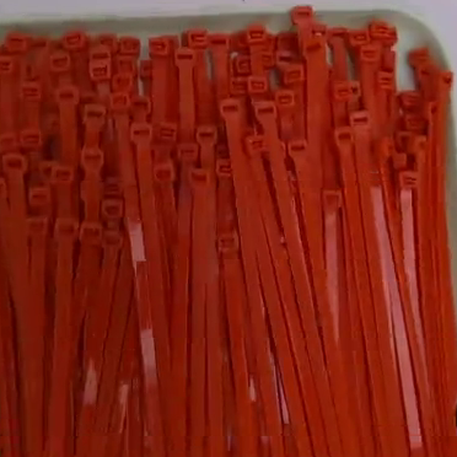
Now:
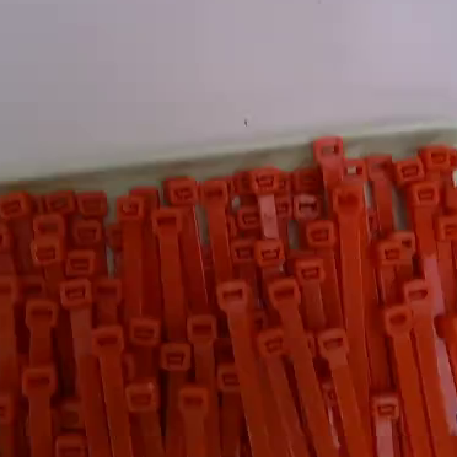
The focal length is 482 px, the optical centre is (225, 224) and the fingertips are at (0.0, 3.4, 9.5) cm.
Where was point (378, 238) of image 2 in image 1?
[334, 82]
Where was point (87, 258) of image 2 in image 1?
[128, 78]
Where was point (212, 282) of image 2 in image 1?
[215, 105]
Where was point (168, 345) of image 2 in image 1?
[183, 144]
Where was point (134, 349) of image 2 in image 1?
[159, 142]
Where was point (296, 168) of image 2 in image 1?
[279, 32]
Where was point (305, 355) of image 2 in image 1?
[278, 154]
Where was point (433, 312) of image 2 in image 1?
[369, 137]
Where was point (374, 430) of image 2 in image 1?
[323, 215]
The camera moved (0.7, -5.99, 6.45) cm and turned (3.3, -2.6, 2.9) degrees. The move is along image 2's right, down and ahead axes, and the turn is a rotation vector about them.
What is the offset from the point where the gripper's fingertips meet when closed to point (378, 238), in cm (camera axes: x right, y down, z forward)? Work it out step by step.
In image 1: (334, 82)
Lens distortion: small
Corrected for the turn = (334, 82) rotated by (-3.3, 2.6, -2.9) degrees = (349, 104)
Disparity in y = 104 - 238 = -134 px
Pixels from centre = 104 - 224 = -120 px
Depth = (focal length · move down - pixels from centre · move ahead) / disparity = (482 · (-5.99) - (-120) · 6.45) / (-134) = (-2887.18 - (-774)) / (-134) = -2113.18 / (-134) = 15.8 cm
Right of the camera = (x - centre x) · depth / focal length = (378 - 225) · 15.8 / 482 = 5.0 cm
Down from the camera = (y - centre y) · depth / focal length = (238 - 224) · 15.8 / 482 = 0.5 cm
Offset = (right, down, depth) - fingertips = (5.0, 0.5, 15.8) - (0.0, 3.4, 9.5) = (5.0, -2.9, 6.3) cm
Between the fingers? no
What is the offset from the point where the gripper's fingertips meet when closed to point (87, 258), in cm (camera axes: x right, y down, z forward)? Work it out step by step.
In image 1: (128, 78)
Lens distortion: small
Corrected for the turn = (128, 78) rotated by (-3.3, 2.6, -2.9) degrees = (145, 113)
Disparity in y = 113 - 258 = -145 px
Pixels from centre = 113 - 224 = -111 px
Depth = (focal length · move down - pixels from centre · move ahead) / disparity = (482 · (-5.99) - (-111) · 6.45) / (-145) = (-2887.18 - (-715.95)) / (-145) = -2171.23 / (-145) = 15.0 cm
Right of the camera = (x - centre x) · depth / focal length = (87 - 225) · 15.0 / 482 = -4.3 cm
Down from the camera = (y - centre y) · depth / focal length = (258 - 224) · 15.0 / 482 = 1.1 cm
Offset = (right, down, depth) - fingertips = (-4.3, 1.1, 15.0) - (0.0, 3.4, 9.5) = (-4.3, -2.3, 5.5) cm
Between the fingers? no
